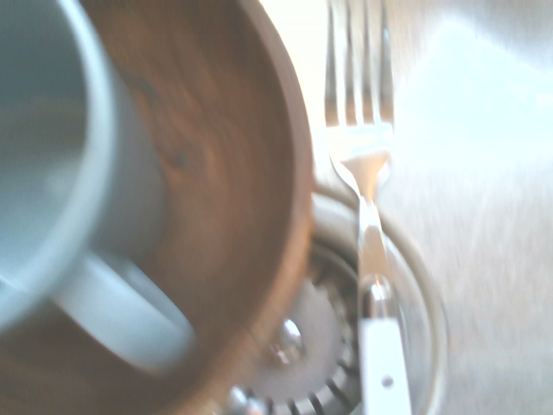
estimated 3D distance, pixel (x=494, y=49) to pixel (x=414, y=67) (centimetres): 3.3
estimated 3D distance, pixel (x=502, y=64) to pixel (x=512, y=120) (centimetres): 2.3
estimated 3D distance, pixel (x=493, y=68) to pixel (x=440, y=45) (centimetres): 2.3
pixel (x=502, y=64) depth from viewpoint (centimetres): 21.0
